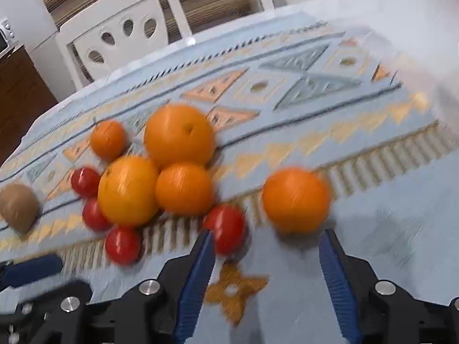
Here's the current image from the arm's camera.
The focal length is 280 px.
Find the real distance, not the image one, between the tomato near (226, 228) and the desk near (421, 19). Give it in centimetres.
44 centimetres.
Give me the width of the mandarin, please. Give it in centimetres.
4 centimetres.
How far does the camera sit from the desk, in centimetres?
36 centimetres.
